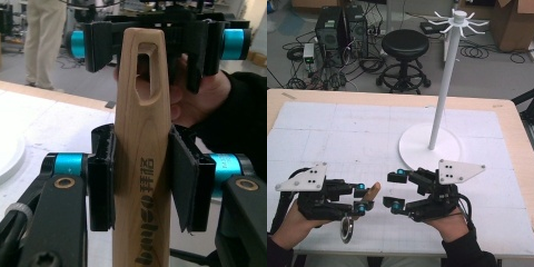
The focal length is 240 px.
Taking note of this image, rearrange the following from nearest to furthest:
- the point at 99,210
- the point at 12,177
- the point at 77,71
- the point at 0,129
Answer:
the point at 99,210 < the point at 12,177 < the point at 0,129 < the point at 77,71

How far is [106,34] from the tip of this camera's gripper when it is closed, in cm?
9.1

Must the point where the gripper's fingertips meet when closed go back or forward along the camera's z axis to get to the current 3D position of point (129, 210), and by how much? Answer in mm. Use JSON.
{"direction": "back", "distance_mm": 31}

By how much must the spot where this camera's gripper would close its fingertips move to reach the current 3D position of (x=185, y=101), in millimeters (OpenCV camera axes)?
(48, -38, 131)

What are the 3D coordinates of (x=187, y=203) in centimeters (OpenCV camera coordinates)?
(1.6, 2.1, 7.2)

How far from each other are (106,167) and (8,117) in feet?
1.439

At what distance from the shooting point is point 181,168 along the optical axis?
3.13 inches

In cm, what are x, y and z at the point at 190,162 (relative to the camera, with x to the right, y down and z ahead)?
(1.6, 0.8, 7.1)

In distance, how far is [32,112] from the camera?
47.4 centimetres

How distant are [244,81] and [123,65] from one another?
0.224 meters

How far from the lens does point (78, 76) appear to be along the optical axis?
2931 millimetres

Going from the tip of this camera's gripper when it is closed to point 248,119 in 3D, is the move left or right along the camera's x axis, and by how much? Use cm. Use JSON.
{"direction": "right", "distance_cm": 12.0}

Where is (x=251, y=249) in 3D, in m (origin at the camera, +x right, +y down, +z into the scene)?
(0.025, 0.025, 0.053)

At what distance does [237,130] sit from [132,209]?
222 millimetres

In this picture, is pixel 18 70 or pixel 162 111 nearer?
pixel 162 111

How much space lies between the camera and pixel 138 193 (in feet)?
0.272

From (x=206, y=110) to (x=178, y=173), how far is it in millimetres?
191

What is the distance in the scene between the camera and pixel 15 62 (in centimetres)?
281.6

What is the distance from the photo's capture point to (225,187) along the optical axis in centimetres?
7.1

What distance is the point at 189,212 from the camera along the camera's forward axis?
72mm

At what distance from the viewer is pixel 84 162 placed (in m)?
0.077

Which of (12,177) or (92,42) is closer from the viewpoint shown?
(92,42)

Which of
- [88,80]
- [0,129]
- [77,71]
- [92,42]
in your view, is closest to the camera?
[92,42]

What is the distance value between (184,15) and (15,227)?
0.170m

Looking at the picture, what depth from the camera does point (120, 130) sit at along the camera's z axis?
0.273 ft

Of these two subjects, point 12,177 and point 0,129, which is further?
point 0,129

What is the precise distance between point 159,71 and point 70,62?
3577mm
